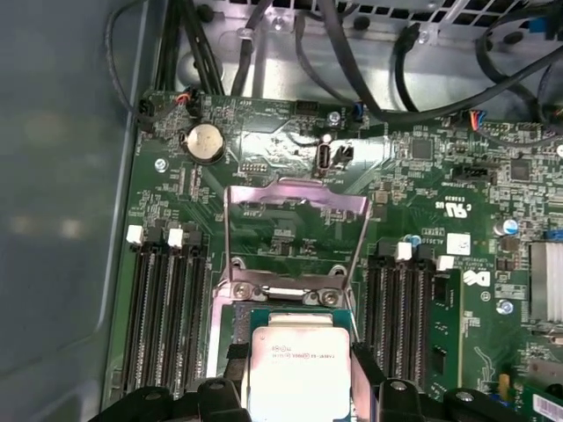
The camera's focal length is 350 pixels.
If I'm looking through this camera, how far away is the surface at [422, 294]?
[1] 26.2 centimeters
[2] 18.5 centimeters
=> [2] 18.5 centimeters
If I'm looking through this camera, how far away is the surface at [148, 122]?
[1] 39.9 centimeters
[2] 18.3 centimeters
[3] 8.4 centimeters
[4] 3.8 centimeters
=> [2] 18.3 centimeters
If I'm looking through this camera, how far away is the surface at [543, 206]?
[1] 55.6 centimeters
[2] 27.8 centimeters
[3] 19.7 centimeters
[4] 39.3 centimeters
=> [3] 19.7 centimeters
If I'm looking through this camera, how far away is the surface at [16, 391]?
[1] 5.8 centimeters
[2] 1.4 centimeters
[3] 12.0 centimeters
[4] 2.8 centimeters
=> [3] 12.0 centimeters
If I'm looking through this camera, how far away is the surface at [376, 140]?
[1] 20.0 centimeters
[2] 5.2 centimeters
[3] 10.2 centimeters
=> [1] 20.0 centimeters
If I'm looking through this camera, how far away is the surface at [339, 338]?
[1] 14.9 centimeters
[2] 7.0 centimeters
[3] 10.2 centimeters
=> [1] 14.9 centimeters
